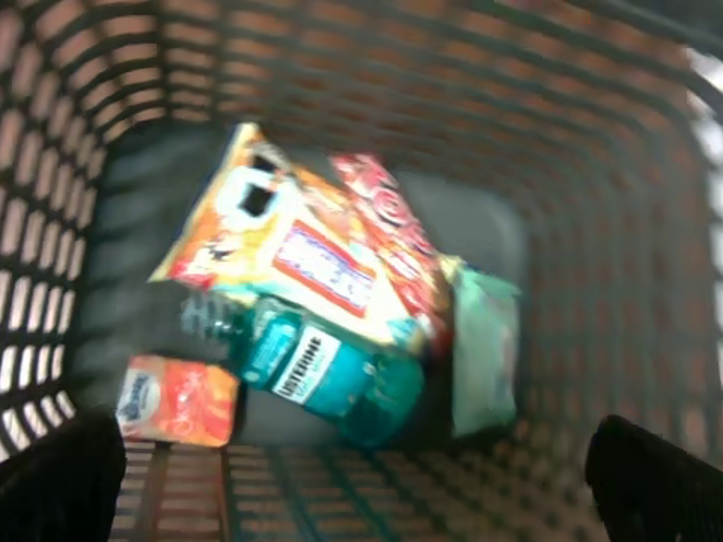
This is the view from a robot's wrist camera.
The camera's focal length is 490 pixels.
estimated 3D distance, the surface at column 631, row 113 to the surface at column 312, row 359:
25.2 centimeters.
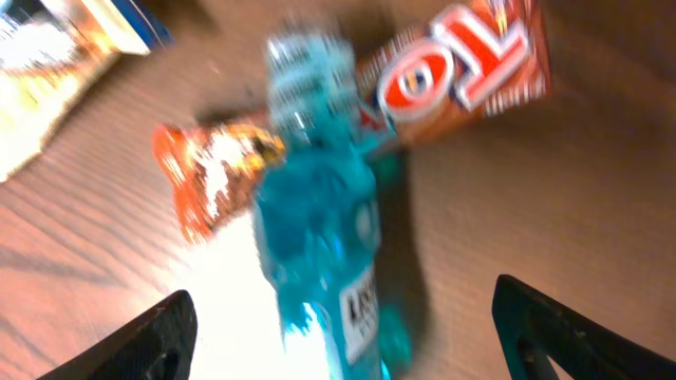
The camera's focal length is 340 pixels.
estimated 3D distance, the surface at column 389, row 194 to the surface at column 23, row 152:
18.4 centimeters.
